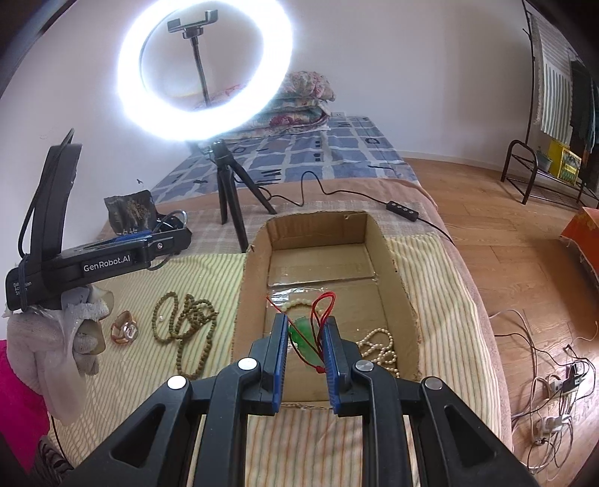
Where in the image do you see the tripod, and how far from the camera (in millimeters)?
[228, 194], 364 millimeters

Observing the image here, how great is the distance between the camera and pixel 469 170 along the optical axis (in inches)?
51.08

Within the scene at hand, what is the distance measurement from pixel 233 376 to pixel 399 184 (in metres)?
0.58

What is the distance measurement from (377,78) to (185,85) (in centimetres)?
118.3

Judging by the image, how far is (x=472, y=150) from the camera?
50.06 inches

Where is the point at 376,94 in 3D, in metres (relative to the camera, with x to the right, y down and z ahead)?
(0.499, -1.098, 1.171)

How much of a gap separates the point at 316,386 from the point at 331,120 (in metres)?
1.40

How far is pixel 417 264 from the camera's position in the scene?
1.055 feet

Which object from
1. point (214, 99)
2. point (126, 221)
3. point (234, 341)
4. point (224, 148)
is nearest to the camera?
point (234, 341)

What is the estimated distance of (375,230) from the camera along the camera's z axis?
1.028ft

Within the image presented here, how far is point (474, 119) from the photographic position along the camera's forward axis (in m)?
1.09

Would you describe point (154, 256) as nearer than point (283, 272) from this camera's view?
Yes

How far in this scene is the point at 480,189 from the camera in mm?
1098

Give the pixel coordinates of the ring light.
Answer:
(204, 71)

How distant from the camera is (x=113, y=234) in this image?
0.54 metres

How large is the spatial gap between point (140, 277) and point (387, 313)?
451mm

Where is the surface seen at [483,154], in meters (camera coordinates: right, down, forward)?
(1.459, -0.846, 1.264)

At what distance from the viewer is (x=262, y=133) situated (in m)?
1.01

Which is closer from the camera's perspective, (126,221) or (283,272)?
(283,272)

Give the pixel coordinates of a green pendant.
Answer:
(301, 335)
